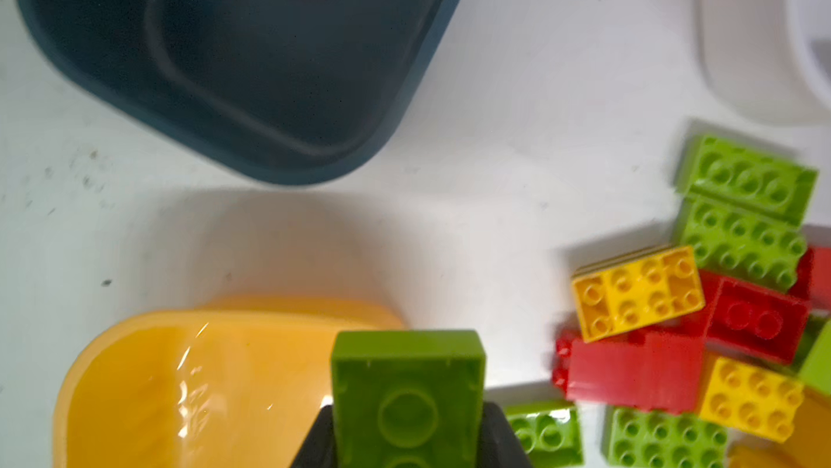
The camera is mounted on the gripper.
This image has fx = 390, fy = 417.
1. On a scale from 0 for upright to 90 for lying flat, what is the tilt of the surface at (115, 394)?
Approximately 4°.
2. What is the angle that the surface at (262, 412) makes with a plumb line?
Approximately 89°.
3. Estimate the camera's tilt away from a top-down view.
Approximately 8°.
